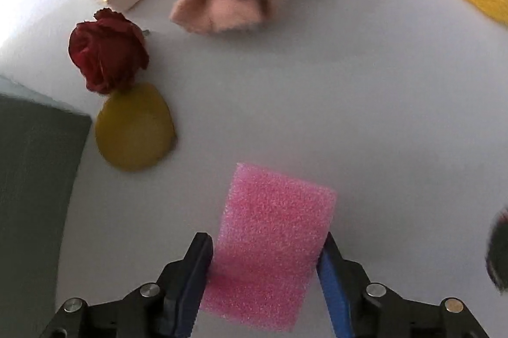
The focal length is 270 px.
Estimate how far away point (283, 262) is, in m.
0.103
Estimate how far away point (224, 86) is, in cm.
15.5
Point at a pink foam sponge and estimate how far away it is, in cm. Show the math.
Location: (276, 218)
Opposite edges: (218, 236), (315, 263)
Apparent size = √((315 - 218)² + (263 - 236)²) = 101 px
Real size ≈ 4.1 cm
Depth = focal length × real size / apparent size = 270 × 4.1 / 101 = 11.0 cm
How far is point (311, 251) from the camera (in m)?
0.103
